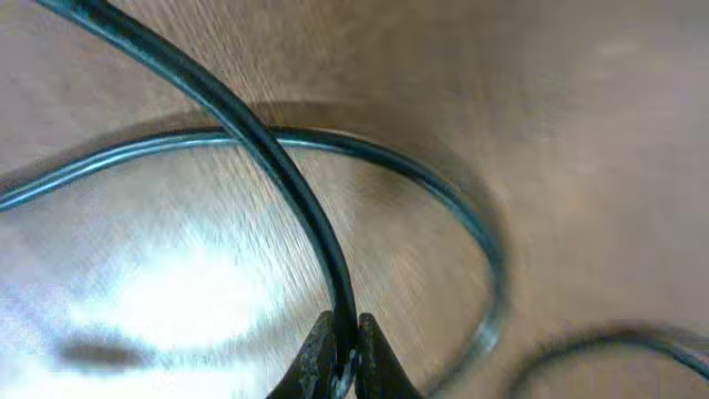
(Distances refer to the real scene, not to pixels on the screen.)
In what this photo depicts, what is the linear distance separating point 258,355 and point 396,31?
12.0 centimetres

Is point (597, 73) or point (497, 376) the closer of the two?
point (597, 73)

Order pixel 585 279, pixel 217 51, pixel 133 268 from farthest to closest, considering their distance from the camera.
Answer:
pixel 585 279 > pixel 133 268 > pixel 217 51

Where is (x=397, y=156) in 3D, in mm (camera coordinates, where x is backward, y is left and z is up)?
(-110, -14, 13)

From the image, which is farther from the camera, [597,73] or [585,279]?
[585,279]

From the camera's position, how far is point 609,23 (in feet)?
0.334

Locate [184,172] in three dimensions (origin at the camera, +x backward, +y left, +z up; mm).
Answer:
(-104, 49, 8)

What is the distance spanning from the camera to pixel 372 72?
0.099 m

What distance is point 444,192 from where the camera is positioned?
0.117 m

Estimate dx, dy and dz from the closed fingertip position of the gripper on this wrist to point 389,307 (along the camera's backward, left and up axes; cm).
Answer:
(-3.8, -1.4, -0.5)

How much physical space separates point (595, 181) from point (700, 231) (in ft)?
0.182

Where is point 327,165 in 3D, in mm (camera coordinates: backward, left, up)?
(-109, 7, 10)

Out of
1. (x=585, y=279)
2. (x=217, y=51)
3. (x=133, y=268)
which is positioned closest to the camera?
(x=217, y=51)

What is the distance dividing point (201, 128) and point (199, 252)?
4.0cm

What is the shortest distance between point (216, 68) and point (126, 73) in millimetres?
23

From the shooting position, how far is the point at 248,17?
0.091 metres

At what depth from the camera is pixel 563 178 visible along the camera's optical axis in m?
0.120

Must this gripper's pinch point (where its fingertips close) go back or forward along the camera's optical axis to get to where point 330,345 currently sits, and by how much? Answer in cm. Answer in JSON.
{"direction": "back", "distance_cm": 2.2}

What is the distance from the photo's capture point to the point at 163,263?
0.378ft

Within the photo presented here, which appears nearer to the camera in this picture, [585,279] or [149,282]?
[149,282]

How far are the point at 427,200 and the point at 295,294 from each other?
56 mm

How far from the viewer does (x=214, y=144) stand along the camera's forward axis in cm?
10.2

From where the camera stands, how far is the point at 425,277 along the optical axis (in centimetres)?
13.0

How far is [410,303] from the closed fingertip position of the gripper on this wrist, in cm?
4.5

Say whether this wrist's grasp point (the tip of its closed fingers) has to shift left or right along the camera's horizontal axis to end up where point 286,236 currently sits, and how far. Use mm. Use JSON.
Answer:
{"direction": "left", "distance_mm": 21}

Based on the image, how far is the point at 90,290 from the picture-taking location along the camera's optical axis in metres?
0.116

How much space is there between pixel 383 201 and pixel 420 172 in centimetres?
1.5
